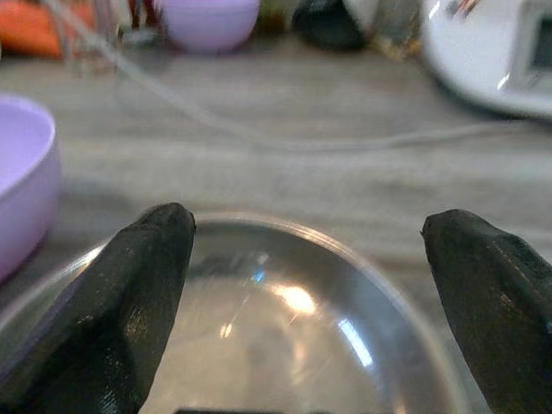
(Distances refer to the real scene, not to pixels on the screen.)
| measured distance the point at (248, 103) to the point at (387, 364) | 0.27 metres |
| more distant of the point at (174, 194) / the point at (248, 103) | the point at (248, 103) |
| the point at (45, 220) depth | 0.17 metres |
| depth reading for the point at (162, 272) | 0.08 metres |
| depth at the point at (223, 247) | 0.16 metres |
| nearest to cam (the point at (387, 364)|the point at (506, 313)) | the point at (506, 313) |
| straight-line distance the point at (162, 272) to the point at (223, 247) | 0.08 metres |
